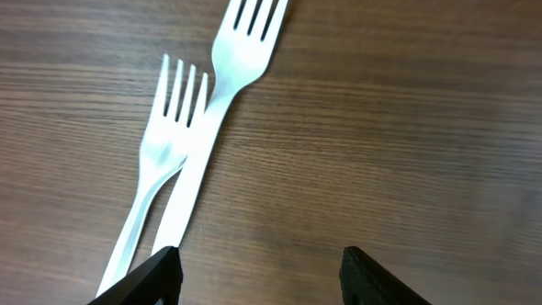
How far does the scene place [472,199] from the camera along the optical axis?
155 millimetres

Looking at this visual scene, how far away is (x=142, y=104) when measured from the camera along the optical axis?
15.1cm

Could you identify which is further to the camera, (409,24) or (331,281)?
(331,281)

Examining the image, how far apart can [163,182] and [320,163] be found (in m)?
0.083

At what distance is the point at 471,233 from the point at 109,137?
197 mm

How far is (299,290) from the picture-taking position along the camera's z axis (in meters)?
0.164

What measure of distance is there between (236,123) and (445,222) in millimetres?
121

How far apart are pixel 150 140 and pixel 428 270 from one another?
0.164 meters

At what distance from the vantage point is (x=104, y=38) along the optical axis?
14.7 cm

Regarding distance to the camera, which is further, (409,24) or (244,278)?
(244,278)

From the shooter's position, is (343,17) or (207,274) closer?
(343,17)

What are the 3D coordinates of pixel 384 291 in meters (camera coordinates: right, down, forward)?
(0.025, 0.030, 0.065)

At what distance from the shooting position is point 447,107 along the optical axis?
14.8 centimetres

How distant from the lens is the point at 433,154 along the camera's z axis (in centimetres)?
15.2

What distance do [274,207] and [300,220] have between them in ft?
0.053

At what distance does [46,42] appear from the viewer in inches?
5.82

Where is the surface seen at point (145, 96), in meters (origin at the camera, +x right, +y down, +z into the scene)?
(-0.064, -0.028, 0.151)

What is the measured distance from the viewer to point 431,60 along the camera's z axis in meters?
0.145

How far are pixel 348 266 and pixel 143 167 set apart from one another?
0.374 feet

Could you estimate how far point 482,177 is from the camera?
0.153 metres

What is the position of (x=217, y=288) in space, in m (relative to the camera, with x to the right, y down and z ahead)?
(-0.030, 0.077, 0.165)
